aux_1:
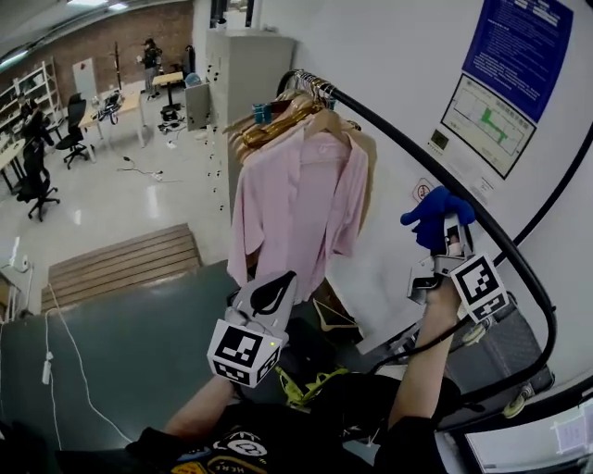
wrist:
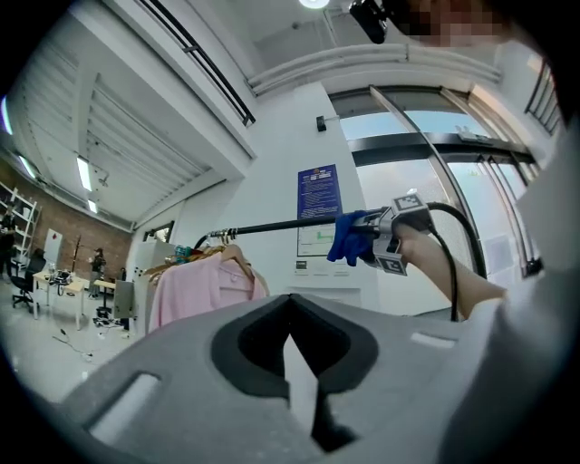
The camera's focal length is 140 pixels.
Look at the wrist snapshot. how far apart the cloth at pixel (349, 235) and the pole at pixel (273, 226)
10 inches
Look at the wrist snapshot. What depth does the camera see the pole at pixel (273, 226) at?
18 inches
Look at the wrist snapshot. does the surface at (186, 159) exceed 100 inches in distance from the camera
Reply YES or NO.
NO
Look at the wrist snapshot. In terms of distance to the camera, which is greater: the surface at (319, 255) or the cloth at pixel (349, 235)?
the surface at (319, 255)
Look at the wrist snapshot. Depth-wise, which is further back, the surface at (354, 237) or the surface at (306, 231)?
the surface at (306, 231)
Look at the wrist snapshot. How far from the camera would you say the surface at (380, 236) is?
10 inches
